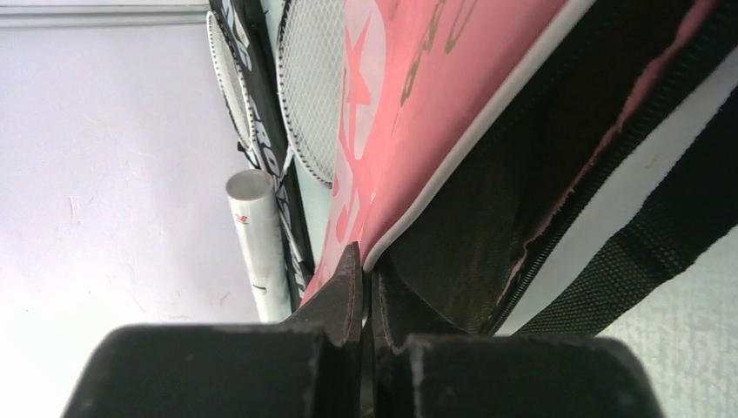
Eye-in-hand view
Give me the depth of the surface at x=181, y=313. about 0.823 meters
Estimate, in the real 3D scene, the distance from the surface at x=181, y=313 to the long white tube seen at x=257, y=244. about 0.382 meters
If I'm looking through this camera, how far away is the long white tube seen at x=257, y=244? about 0.585 meters
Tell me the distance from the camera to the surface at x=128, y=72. about 0.732 meters
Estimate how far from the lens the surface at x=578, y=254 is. about 0.171 meters
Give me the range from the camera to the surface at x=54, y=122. about 0.683 meters
